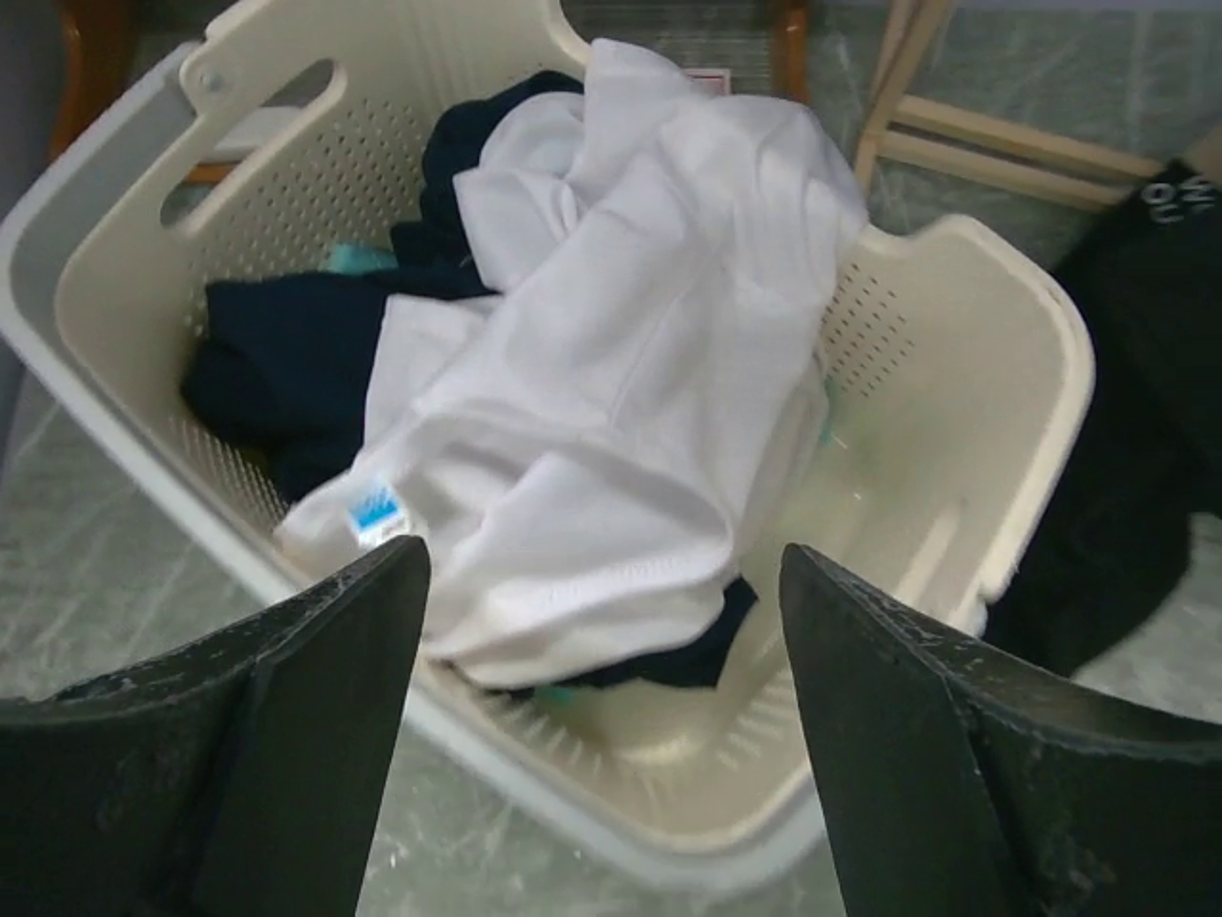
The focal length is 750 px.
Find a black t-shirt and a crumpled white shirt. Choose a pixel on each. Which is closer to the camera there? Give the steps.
Black t-shirt: pixel (1146, 440), depth ≈ 43.6 cm
Crumpled white shirt: pixel (611, 363), depth ≈ 30.5 cm
Comparison: 30.5 < 43.6
Answer: crumpled white shirt
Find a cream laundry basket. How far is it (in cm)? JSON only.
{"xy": [993, 287], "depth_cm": 29.2}
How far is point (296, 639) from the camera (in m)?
0.094
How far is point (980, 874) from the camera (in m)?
0.073
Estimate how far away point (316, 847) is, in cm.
9.9
